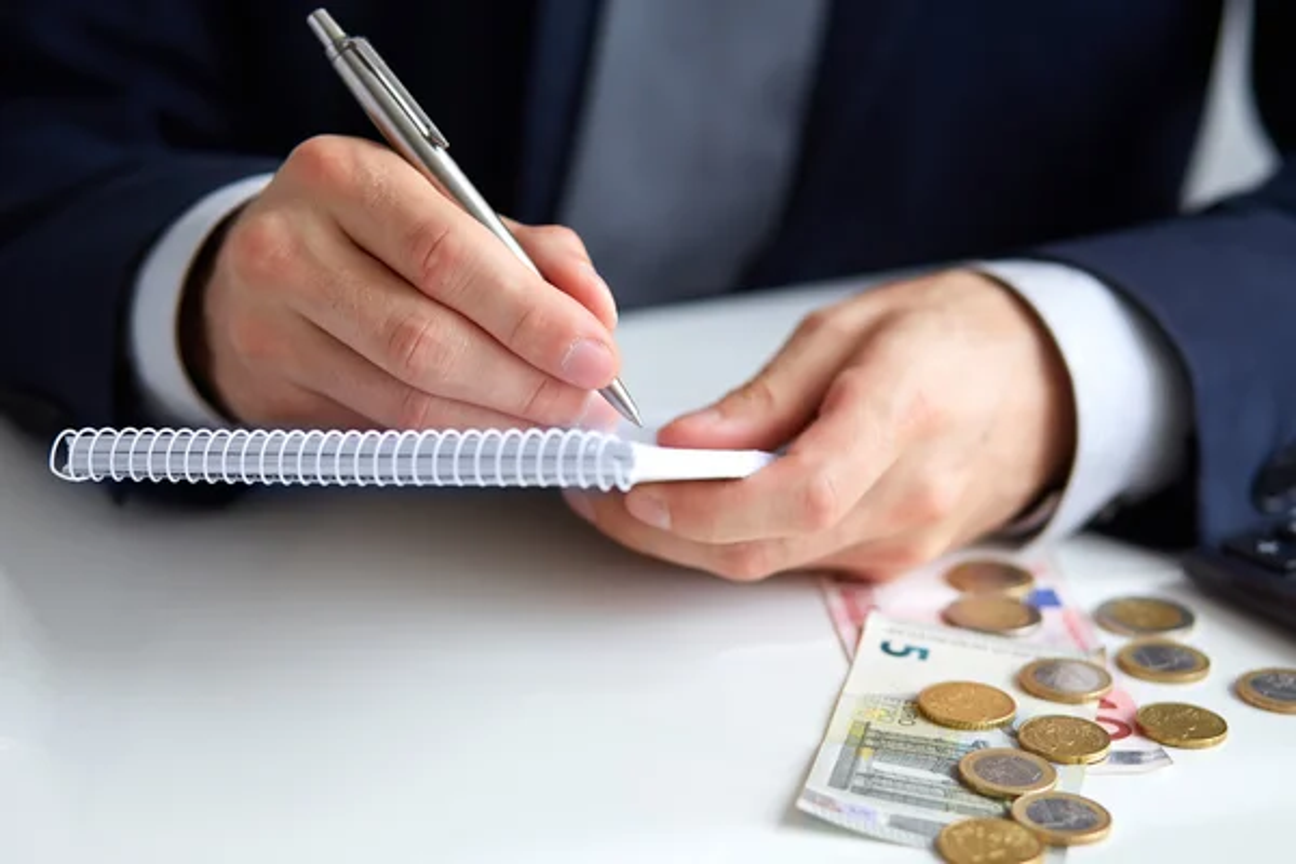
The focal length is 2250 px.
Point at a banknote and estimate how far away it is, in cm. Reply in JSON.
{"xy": [1050, 633], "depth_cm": 59.9}
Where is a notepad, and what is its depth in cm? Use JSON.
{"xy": [387, 461], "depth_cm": 50.8}
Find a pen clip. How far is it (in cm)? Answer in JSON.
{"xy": [396, 89], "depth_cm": 55.9}
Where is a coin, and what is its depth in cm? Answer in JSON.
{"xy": [966, 705], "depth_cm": 55.4}
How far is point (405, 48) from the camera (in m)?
0.835
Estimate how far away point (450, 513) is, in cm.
67.3
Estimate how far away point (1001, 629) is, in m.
0.598
